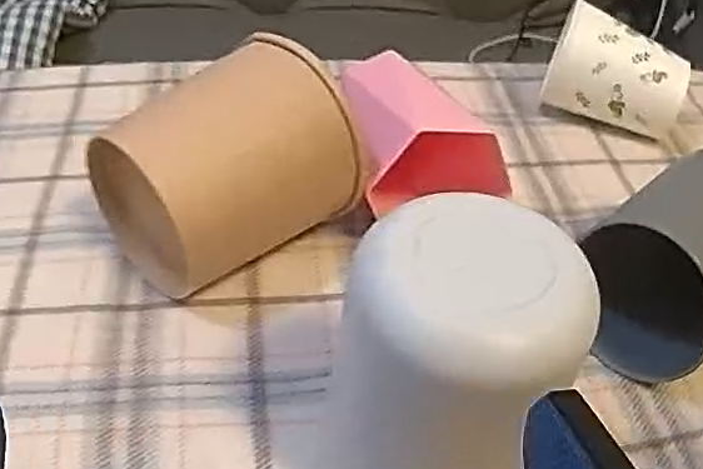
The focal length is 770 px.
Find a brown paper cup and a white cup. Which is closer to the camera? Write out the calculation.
Brown paper cup: at (238, 156), depth ≈ 28.4 cm
White cup: at (606, 73), depth ≈ 40.4 cm
Compare the depths: 28.4 < 40.4
Answer: brown paper cup
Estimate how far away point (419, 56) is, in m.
0.921
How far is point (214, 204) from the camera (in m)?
0.278
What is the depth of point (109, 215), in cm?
32.7
